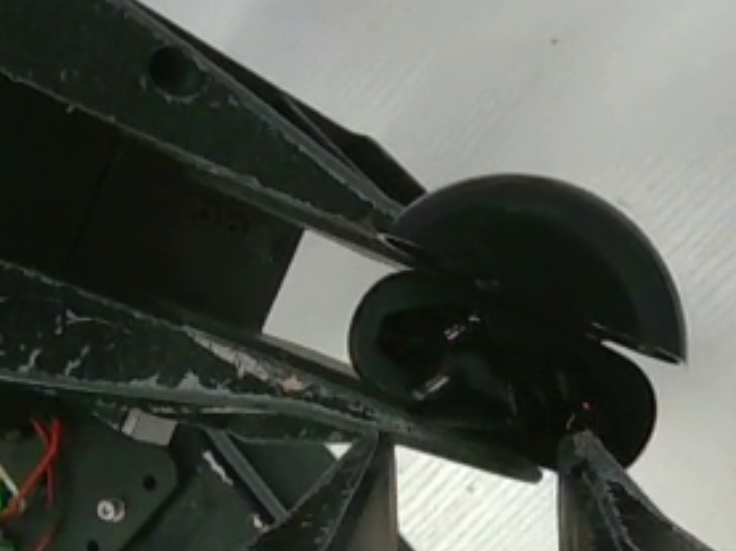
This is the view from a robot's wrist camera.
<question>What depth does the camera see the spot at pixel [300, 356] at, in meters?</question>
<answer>Estimated at 0.169 m.</answer>
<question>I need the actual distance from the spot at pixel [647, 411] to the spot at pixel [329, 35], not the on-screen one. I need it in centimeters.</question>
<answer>About 31.1 cm.</answer>
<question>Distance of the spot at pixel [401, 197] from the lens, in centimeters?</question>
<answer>Around 19.5 cm.</answer>
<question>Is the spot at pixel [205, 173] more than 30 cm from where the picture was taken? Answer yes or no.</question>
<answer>no</answer>
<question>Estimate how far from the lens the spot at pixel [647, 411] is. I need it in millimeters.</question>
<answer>That's 152 mm.</answer>
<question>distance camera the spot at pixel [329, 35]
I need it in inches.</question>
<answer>It's roughly 17.1 in from the lens.</answer>
